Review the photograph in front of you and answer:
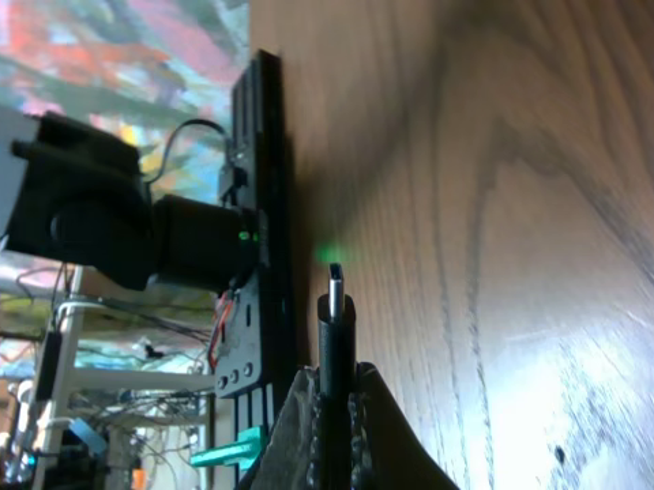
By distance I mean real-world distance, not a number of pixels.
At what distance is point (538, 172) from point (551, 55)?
50 millimetres

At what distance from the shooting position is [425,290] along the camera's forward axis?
8.20 inches

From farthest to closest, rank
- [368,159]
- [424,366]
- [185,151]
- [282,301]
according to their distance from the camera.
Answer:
[185,151] → [282,301] → [368,159] → [424,366]

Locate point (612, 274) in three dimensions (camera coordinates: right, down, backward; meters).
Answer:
(0.093, 0.010, -0.144)

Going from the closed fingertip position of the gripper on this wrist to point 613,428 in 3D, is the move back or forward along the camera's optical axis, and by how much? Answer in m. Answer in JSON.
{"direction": "forward", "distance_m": 0.040}

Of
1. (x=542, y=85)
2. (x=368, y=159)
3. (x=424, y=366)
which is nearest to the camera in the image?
(x=542, y=85)

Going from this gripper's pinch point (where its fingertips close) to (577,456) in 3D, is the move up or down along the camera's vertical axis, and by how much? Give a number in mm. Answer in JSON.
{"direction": "down", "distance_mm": 34}

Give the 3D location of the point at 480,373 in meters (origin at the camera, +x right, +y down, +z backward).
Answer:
(0.061, 0.051, -0.176)

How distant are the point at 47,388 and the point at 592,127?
55.12 inches

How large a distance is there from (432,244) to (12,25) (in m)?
0.932

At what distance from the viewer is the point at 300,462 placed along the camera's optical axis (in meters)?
0.062

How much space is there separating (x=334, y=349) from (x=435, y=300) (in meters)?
0.128

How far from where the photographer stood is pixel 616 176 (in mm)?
148

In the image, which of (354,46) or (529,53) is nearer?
(529,53)

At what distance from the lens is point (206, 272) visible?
0.948 feet

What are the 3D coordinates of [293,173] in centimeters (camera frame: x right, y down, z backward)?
(-2.6, -5.6, -34.6)

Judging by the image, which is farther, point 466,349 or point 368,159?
point 368,159

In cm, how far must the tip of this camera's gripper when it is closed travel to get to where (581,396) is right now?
9.8

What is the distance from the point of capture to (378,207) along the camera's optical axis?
0.252m

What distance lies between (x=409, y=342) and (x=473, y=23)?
0.160 meters

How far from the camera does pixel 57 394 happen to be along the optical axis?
1.185 metres

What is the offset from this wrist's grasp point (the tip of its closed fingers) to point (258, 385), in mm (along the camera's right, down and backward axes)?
(-42, 53, -179)

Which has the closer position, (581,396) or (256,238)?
(581,396)

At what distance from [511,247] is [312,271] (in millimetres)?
144

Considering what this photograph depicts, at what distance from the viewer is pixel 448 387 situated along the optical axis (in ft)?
0.613

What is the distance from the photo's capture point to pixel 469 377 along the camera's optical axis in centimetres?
18.0

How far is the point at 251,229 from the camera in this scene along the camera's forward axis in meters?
0.309
